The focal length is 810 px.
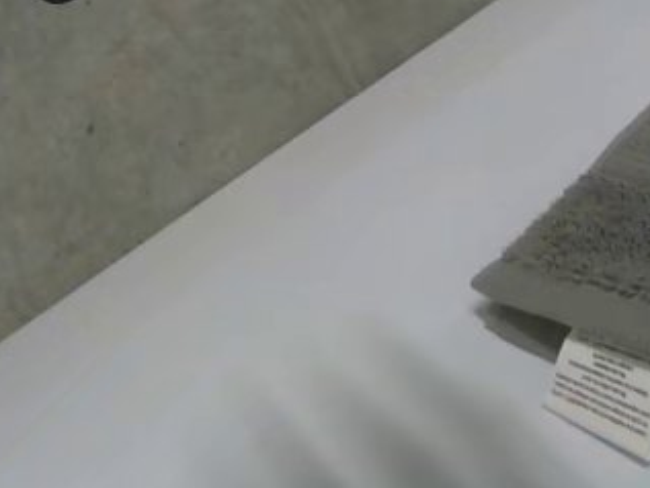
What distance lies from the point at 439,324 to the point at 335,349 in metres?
0.053

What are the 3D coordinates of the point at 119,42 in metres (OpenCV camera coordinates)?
(-0.161, -0.159, 0.636)

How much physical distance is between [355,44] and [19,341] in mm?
367

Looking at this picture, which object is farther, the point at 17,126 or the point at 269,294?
the point at 17,126

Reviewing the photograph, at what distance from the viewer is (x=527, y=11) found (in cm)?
64.6

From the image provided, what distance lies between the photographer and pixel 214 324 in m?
0.446

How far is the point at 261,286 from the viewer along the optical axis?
458mm

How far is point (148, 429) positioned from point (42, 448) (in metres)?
0.086

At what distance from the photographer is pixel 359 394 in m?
0.317

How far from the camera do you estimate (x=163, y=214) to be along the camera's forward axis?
675 mm

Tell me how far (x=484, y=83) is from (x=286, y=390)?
11.58 inches

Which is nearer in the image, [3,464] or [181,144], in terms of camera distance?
[3,464]

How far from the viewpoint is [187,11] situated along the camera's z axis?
648 mm

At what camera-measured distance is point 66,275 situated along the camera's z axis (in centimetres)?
66.0

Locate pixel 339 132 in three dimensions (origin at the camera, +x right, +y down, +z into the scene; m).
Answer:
(0.012, -0.089, 0.636)

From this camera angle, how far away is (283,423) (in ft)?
1.083

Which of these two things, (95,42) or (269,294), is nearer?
(269,294)

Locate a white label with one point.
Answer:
(616, 390)
